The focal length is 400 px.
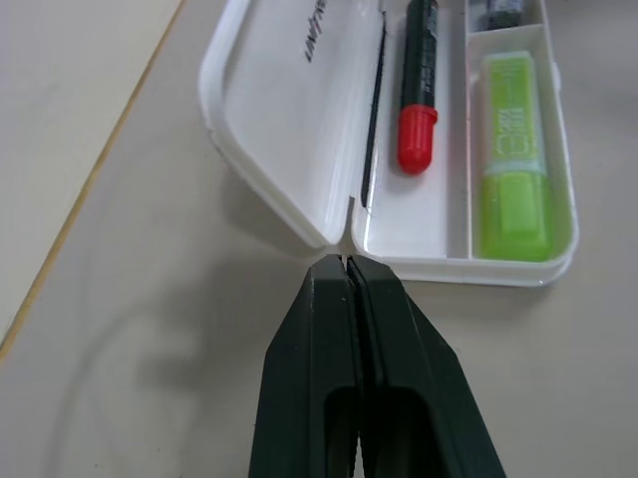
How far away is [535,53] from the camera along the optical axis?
7.55 inches

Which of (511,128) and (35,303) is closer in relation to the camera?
(511,128)

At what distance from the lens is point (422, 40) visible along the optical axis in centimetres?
20.4

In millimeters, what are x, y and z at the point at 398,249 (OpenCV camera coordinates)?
(35, 3, 173)

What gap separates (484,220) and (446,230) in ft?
0.06

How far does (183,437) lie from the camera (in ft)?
0.51

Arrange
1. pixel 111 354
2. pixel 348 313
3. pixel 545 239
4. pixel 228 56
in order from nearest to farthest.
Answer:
1. pixel 348 313
2. pixel 228 56
3. pixel 545 239
4. pixel 111 354

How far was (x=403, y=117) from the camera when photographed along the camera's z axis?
188 millimetres

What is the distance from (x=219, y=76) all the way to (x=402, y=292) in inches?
2.75

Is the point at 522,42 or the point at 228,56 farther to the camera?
the point at 522,42

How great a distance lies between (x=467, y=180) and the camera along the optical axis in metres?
0.18

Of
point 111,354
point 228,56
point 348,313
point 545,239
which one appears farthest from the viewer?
point 111,354

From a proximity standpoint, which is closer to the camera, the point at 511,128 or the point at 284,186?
the point at 284,186

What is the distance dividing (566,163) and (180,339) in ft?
0.61

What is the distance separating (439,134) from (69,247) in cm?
21.9

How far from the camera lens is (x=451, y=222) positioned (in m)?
0.17

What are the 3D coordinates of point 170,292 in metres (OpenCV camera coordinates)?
(-0.072, 0.025, 0.193)

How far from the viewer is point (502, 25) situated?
20.4 cm

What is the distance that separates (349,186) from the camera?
0.573 feet

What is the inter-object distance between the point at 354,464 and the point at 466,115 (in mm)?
176

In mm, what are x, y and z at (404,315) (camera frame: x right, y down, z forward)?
(15, 13, 68)

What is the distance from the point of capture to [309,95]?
153 millimetres

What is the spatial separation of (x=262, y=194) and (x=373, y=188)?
0.08 metres
